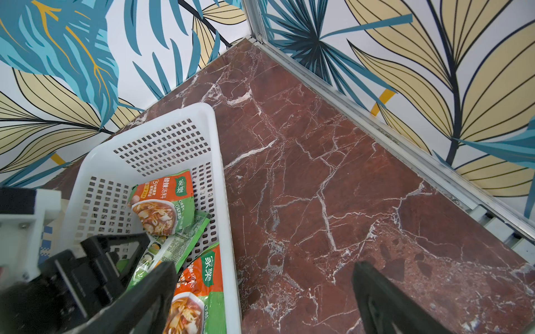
Operator: How far must the jaws travel forward to reach the level of the green packet located at x=168, y=248?
1: 0.757 m 2: 0.076 m 3: 0.164 m 4: 0.352 m
Robot: 3: 0.164 m
Operator: My fingers vs the white perforated basket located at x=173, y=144: how far apart, left to right?
1: left 0.175 m 2: right 0.175 m
Robot: 1: left 0.175 m
Operator: teleop check: sideways distance from claw to the green packet located at x=168, y=248?
1: right 0.164 m 2: left 0.164 m
Robot: 2: left 0.164 m
Operator: At what distance from the camera does the white perforated basket appear?
1: 0.213 m 2: 0.074 m 3: 0.126 m 4: 0.362 m
Robot: 4: 0.362 m
